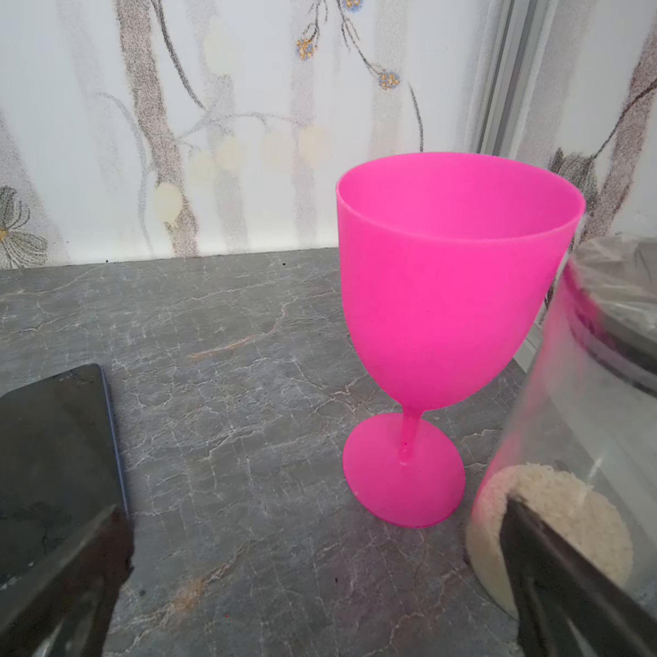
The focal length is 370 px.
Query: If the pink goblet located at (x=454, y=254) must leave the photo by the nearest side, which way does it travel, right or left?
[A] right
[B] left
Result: A
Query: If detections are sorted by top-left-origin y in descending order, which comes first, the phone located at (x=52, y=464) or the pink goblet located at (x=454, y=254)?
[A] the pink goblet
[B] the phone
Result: B
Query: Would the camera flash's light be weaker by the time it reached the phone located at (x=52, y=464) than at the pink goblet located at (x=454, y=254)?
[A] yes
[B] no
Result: A
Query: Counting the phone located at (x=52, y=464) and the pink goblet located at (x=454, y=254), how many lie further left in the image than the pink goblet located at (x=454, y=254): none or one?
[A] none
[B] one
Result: B
